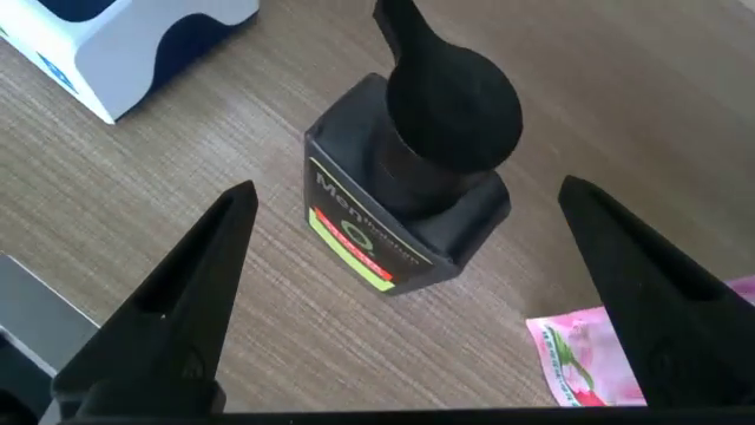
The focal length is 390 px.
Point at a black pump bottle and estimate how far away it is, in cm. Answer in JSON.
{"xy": [413, 139], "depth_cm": 7.8}
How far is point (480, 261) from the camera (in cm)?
21.7
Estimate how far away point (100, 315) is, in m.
0.177
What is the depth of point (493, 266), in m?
0.218
